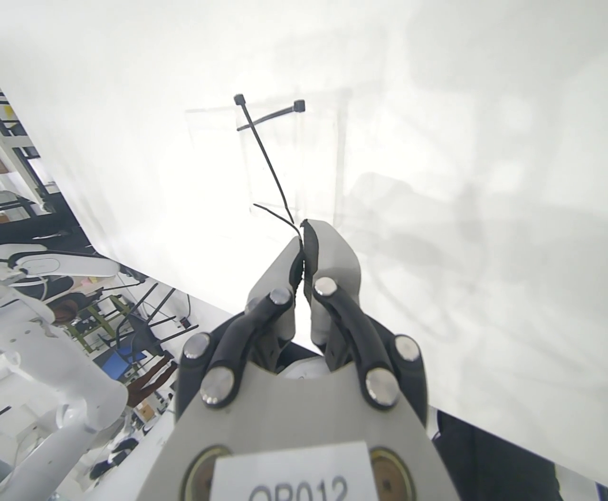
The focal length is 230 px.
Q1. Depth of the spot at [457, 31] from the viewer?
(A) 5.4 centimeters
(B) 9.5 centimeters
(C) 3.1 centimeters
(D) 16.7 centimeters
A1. (B) 9.5 centimeters

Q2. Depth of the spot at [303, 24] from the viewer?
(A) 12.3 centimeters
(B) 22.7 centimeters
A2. (A) 12.3 centimeters

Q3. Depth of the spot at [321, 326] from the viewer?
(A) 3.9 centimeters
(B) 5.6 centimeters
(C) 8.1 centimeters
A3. (C) 8.1 centimeters

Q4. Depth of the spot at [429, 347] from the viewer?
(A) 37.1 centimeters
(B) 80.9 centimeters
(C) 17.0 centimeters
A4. (C) 17.0 centimeters

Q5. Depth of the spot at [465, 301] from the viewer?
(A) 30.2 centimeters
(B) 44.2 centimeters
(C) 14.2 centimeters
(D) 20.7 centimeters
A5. (C) 14.2 centimeters

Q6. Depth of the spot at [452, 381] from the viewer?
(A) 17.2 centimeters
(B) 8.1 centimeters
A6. (A) 17.2 centimeters

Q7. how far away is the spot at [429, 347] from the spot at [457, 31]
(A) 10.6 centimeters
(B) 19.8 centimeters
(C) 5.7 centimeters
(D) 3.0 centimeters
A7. (B) 19.8 centimeters

